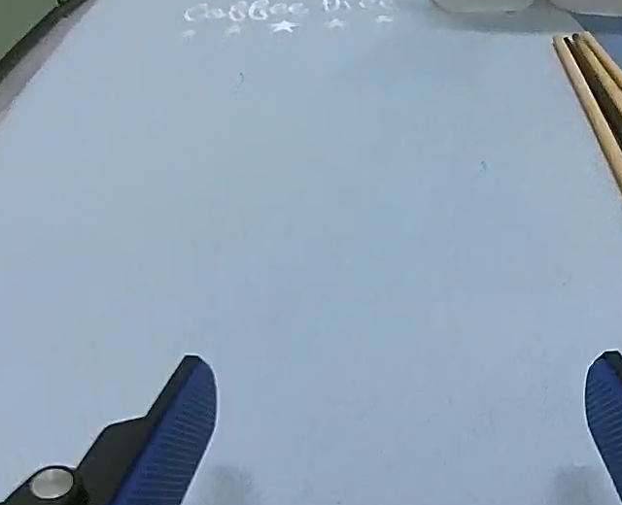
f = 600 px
Prompt: Which is farther away in this picture, the point at (61, 294) or the point at (247, 429)?
Response: the point at (61, 294)

Prompt: I need the actual distance from the point at (509, 243) to the point at (247, 429), not the on-screen one. Measure in metres. A rough figure will do.
Response: ~0.10 m

Prompt: Tell me how far into the scene the point at (394, 380) sits, measured from the camera. Measure in metres. A rough figure will do.
Response: ~0.16 m

Prompt: What's farther from the viewpoint: the point at (75, 3) or the point at (137, 211)?
Response: the point at (75, 3)

Prompt: Looking at this photo, is the point at (509, 243) or the point at (69, 221) farther from where the picture was taken?
Response: the point at (69, 221)

Prompt: What's the spatial distance between the point at (61, 294) and the point at (394, 380) (metres)? A rough figure will do.
Response: ~0.11 m

Prompt: How far does the point at (75, 3) sit from the point at (69, 221) (metres)? A rough figure will do.
Response: ~1.97 m

